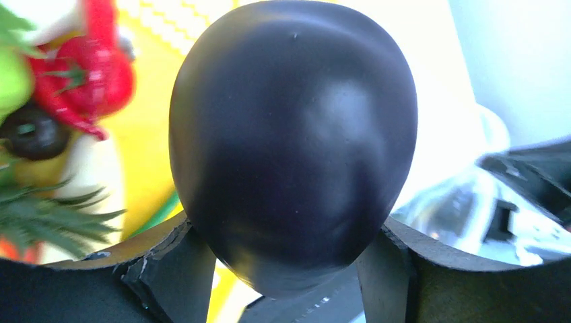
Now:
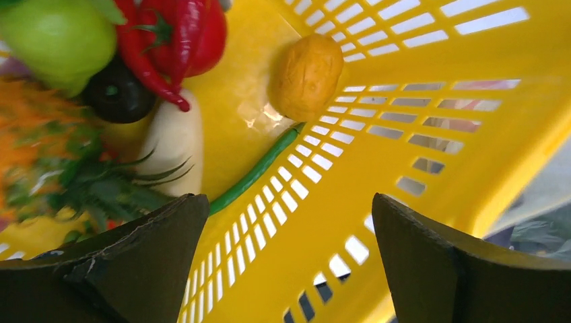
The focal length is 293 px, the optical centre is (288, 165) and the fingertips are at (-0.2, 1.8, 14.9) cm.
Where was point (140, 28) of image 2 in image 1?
[56, 74]
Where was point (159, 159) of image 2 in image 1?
[78, 186]
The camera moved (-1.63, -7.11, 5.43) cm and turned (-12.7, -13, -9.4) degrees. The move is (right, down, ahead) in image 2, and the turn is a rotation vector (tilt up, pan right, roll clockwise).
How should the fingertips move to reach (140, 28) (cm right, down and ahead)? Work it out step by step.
Same point in image 1: (56, 74)
Lens distortion: small
Without the rotation = (56, 74) rotated by (12.7, 13, 9.4) degrees = (153, -17)
Disparity in y = -17 - 28 = -45 px
Pixels from centre = -17 - 165 = -182 px
Depth = (focal length * move down - pixels from centre * move ahead) / disparity = (293 * (-7.11) - (-182) * 5.43) / (-45) = (-2083.23 - (-988.26)) / (-45) = -1094.97 / (-45) = 24.3 cm
Right of the camera ≈ -12.5 cm
Down from the camera ≈ -11.5 cm
Offset = (right, down, depth) - fingertips = (-12.5, -11.5, 24.3) - (-0.2, 1.8, 14.9) = (-12.3, -13.3, 9.4) cm
Between the fingers? no
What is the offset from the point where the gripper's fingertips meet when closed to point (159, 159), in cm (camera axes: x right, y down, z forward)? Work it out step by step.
Same point in image 1: (78, 186)
Lens distortion: small
Without the rotation = (78, 186) rotated by (12.7, 13, 9.4) degrees = (167, 96)
Disparity in y = 96 - 159 = -63 px
Pixels from centre = 96 - 165 = -69 px
Depth = (focal length * move down - pixels from centre * move ahead) / disparity = (293 * (-7.11) - (-69) * 5.43) / (-63) = (-2083.23 - (-374.67)) / (-63) = -1708.56 / (-63) = 27.1 cm
Right of the camera = (x - centre x) * depth / focal length = (159 - 288) * 27.1 / 293 = -11.9 cm
Down from the camera = (y - centre y) * depth / focal length = (159 - 165) * 27.1 / 293 = -0.6 cm
Offset = (right, down, depth) - fingertips = (-11.9, -0.6, 27.1) - (-0.2, 1.8, 14.9) = (-11.7, -2.4, 12.2) cm
Between the fingers? no
